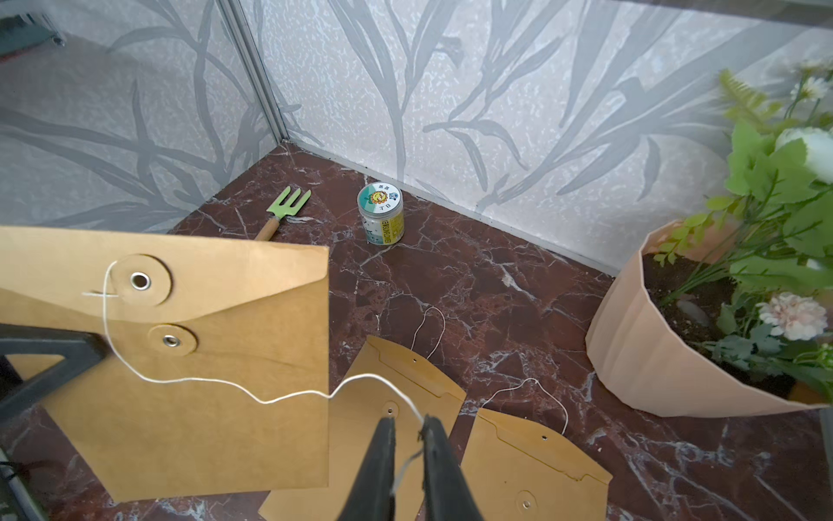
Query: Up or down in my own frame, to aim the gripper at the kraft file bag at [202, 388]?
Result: Down
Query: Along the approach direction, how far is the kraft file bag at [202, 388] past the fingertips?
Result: About 7.0 cm
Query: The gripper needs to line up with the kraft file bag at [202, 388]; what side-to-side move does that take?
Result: Left by 13.2 cm
